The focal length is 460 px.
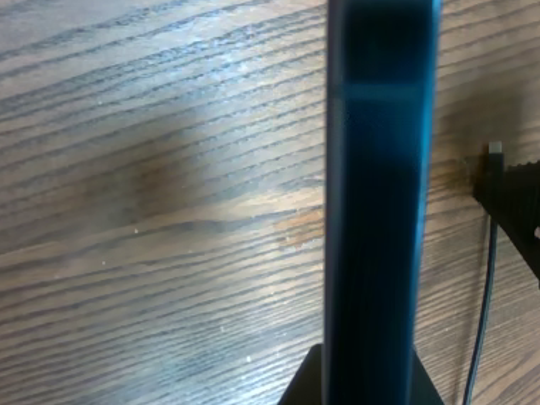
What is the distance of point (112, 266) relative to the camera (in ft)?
0.73

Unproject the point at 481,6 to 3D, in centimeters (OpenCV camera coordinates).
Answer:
(12.9, -12.0, 26.6)

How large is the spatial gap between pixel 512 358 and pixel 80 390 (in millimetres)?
268

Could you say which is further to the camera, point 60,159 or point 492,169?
point 492,169

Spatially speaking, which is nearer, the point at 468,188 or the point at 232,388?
the point at 232,388

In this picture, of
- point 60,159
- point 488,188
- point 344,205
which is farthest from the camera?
point 488,188

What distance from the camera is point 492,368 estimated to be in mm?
298

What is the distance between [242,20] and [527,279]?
0.25 meters

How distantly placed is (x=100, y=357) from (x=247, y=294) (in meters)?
0.07

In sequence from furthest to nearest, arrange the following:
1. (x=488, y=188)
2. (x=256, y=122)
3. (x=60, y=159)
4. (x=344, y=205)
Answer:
(x=488, y=188)
(x=256, y=122)
(x=60, y=159)
(x=344, y=205)

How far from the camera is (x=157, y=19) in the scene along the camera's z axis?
0.22 metres

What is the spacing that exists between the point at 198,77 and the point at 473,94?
0.17 meters

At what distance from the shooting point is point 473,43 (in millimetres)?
267

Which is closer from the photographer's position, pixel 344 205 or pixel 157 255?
pixel 344 205

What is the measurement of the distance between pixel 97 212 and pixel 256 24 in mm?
115

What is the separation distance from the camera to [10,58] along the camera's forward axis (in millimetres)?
203

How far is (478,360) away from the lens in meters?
0.29

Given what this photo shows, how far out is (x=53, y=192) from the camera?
212 millimetres

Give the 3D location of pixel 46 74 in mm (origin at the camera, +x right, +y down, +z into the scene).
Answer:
(-91, -53, 207)

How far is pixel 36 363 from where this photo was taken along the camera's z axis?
8.57 inches

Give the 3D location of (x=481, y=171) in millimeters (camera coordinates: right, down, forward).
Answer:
(134, -20, 278)

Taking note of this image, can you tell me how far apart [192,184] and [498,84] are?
19.8cm

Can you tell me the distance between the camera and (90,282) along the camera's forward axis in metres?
0.22
